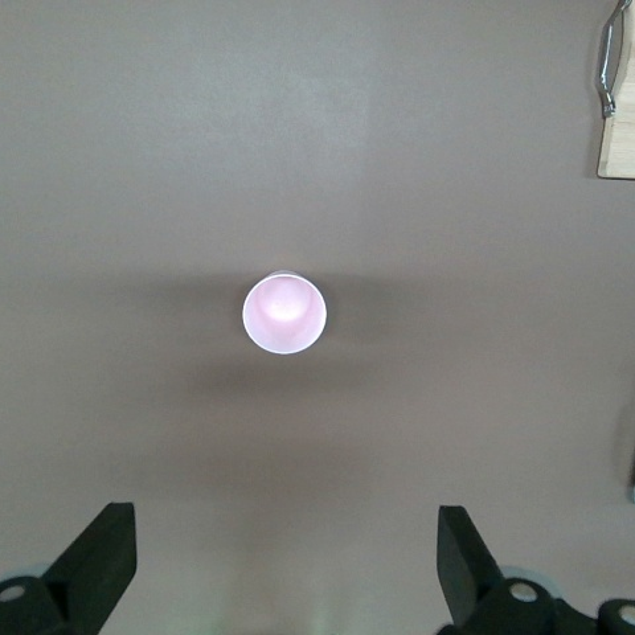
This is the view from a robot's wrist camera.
Is the gripper to the left of the pink cup in the image? Return a boolean.
Answer: False
